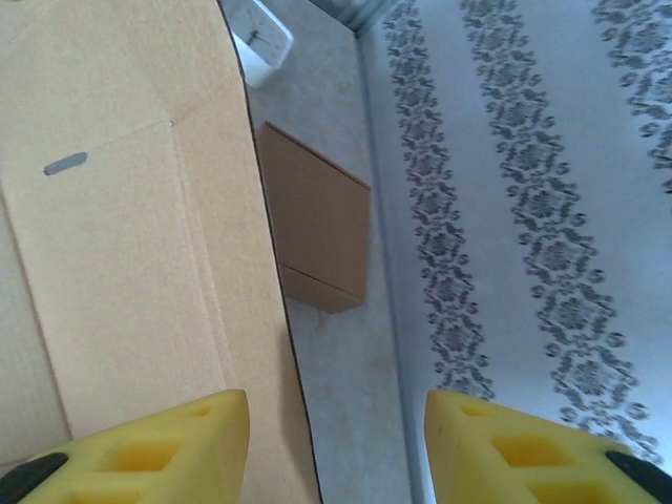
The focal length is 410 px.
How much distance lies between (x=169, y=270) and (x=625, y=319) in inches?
15.20

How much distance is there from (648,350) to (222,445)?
0.397 metres

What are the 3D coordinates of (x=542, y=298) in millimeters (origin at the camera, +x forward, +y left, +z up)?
(420, -211, -43)

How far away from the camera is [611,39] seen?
41.7 centimetres

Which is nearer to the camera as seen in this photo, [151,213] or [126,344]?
[151,213]

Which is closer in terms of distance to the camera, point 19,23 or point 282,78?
point 19,23

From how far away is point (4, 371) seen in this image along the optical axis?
0.733ft

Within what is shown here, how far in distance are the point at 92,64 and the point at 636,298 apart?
42.4cm

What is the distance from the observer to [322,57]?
0.614m

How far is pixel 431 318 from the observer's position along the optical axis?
0.514 meters

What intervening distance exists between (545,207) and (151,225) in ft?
1.343

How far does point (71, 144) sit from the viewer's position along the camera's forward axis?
0.541ft

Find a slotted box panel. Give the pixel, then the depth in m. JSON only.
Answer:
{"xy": [135, 263], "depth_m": 0.159}

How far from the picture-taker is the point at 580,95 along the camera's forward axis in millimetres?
430

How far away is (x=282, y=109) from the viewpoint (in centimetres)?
51.9

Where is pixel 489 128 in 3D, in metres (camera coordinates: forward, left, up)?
(0.505, -0.189, 0.157)

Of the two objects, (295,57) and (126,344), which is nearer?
(126,344)

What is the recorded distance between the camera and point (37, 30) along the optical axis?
156mm
